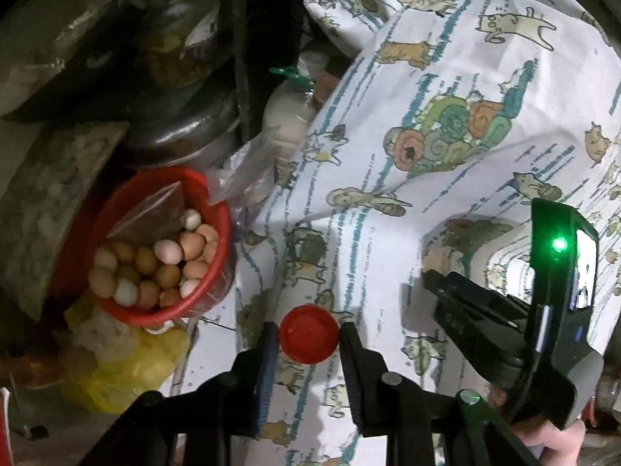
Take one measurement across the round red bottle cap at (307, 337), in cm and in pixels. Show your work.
Actual size ≈ 2.9 cm
Endpoints: (295, 361), (322, 309)
Size in pixels = √((322 - 295)² + (361 - 309)²) = 59 px
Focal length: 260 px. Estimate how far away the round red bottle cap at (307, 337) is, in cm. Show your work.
Distance from the camera = focal length × actual size / size in pixels = 260 × 2.9 / 59 = 12.8 cm
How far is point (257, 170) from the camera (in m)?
0.35
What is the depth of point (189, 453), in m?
0.04
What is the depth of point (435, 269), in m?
0.25
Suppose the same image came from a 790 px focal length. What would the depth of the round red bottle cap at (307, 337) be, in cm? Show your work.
Distance from the camera = focal length × actual size / size in pixels = 790 × 2.9 / 59 = 38.8 cm
